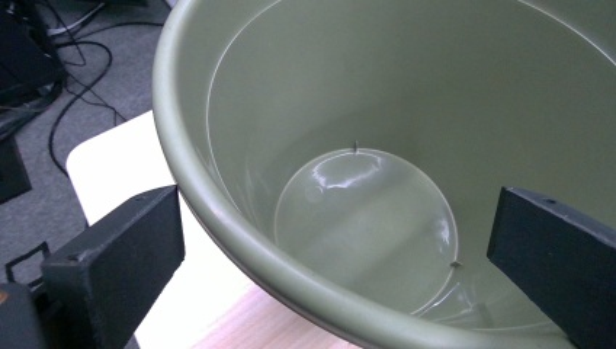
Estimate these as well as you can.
how far away is the spot at (237, 317) from the camera in this shot
Use inches. About 9.8 inches
Of the spot at (60, 135) and the spot at (334, 310), is the latter farther from the camera? True or false? False
So how far away from us is the spot at (114, 44) in this picture in inches? About 56.3 inches
Farther one, the spot at (115, 199) or the spot at (160, 320)? The spot at (115, 199)
